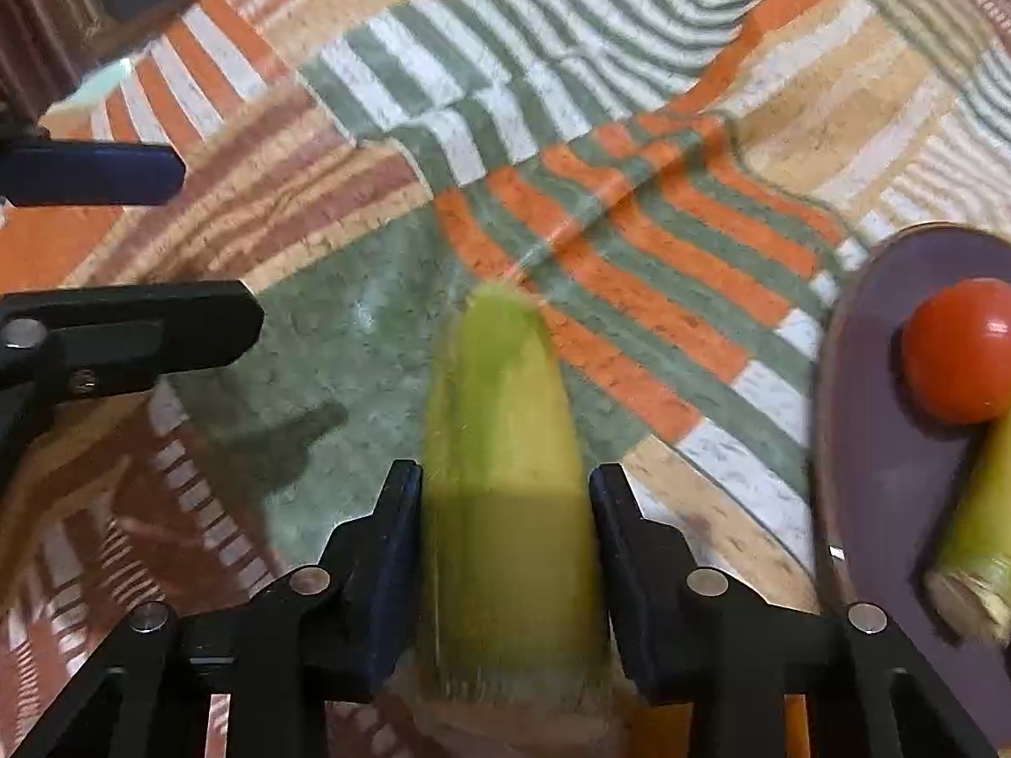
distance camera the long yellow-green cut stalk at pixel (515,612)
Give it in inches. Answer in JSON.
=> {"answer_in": 3.2}
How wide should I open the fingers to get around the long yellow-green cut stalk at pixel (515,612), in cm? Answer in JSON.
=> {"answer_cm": 3.1}
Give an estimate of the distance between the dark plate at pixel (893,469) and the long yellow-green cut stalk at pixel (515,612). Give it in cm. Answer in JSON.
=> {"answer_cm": 11.2}
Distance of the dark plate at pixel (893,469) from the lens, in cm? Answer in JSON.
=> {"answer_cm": 11.8}
